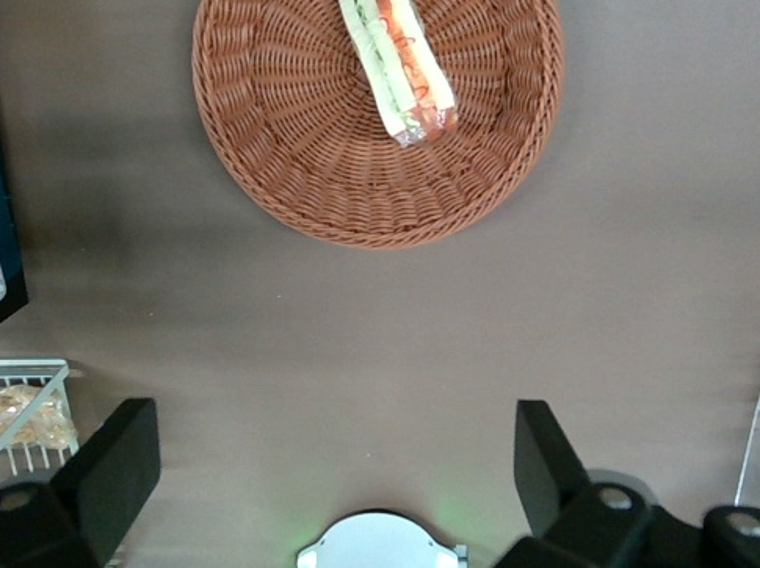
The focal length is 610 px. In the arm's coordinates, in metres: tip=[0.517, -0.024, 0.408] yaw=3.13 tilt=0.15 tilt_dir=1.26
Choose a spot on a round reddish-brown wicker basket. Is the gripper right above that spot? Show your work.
Round reddish-brown wicker basket: at (281, 129)
Where the gripper would land: (389, 139)
Gap right in the picture ≈ -0.096 m
Gap up in the picture ≈ 0.009 m
Picture right, in the arm's axes = (cos(yaw), sin(yaw)) = (cos(3.13), sin(3.13)) = (-1.000, 0.012)
Picture up, in the arm's axes = (-sin(yaw), cos(yaw)) = (-0.012, -1.000)
Move = gap right × picture right + gap up × picture up = -0.096 × (-1.000, 0.012) + 0.009 × (-0.012, -1.000) = (0.096, -0.010) m
New position = tip + move = (0.517, -0.024) + (0.096, -0.010) = (0.613, -0.034) m
Distance to move = √(0.096² + (-0.010)²) = 0.097 m
Lined up (within 0.02 m)? 0.097 ≥ 0.02, so no
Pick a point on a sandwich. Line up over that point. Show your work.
Sandwich: at (395, 49)
Where the gripper would land: (389, 139)
Gap right in the picture ≈ 0.008 m
Gap up in the picture ≈ 0.080 m
Picture right, in the arm's axes = (cos(yaw), sin(yaw)) = (cos(3.13), sin(3.13)) = (-1.000, 0.012)
Picture up, in the arm's axes = (-sin(yaw), cos(yaw)) = (-0.012, -1.000)
Move = gap right × picture right + gap up × picture up = 0.008 × (-1.000, 0.012) + 0.080 × (-0.012, -1.000) = (-0.009, -0.080) m
New position = tip + move = (0.517, -0.024) + (-0.009, -0.080) = (0.508, -0.104) m
Distance to move = √((-0.009)² + (-0.080)²) = 0.081 m
Lined up before moving (within 0.02 m)? 0.081 ≥ 0.02, so no
